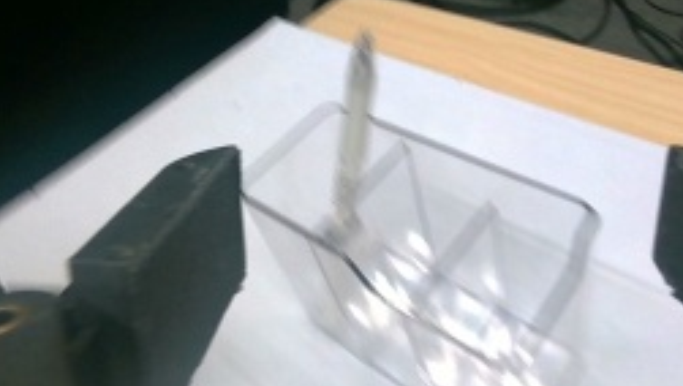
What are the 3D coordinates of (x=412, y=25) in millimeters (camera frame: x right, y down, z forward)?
(63, -149, 514)

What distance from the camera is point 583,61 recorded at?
426mm

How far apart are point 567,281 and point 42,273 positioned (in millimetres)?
323

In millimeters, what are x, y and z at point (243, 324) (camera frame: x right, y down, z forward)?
(-51, 69, 325)

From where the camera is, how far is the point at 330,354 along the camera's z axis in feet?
0.981

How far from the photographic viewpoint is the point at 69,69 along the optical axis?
106.5 centimetres

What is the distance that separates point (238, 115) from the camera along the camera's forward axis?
1.486ft

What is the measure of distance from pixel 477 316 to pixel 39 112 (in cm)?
97.3

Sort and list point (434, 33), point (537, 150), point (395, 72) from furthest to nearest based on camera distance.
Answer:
point (434, 33) → point (395, 72) → point (537, 150)

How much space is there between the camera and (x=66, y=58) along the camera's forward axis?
105.2 cm

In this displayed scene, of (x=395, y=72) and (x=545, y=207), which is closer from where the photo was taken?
(x=545, y=207)

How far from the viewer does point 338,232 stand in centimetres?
26.0

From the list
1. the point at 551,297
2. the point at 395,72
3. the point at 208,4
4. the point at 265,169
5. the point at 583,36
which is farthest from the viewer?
the point at 583,36

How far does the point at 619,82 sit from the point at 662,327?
0.674 ft

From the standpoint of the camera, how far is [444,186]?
24.3cm

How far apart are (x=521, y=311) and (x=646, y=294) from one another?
0.062 meters

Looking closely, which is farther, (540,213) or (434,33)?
(434,33)

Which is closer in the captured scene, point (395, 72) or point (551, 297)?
point (551, 297)

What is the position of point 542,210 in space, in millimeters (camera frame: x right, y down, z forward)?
(73, 6, 210)

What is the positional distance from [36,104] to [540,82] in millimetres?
907

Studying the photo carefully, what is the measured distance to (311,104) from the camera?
1.443ft

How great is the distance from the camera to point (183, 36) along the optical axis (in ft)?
4.094

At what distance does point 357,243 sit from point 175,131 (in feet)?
0.801
